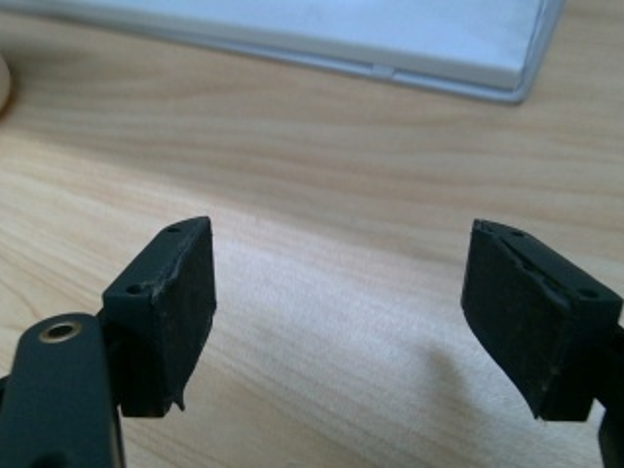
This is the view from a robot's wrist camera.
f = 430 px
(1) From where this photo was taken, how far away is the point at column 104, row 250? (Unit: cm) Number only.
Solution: 14.7
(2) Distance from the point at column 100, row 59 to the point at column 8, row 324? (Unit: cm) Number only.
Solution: 15.2
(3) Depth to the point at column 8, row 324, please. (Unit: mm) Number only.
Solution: 132
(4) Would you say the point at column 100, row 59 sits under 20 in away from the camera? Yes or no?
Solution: yes
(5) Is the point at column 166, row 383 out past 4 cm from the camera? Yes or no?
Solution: yes
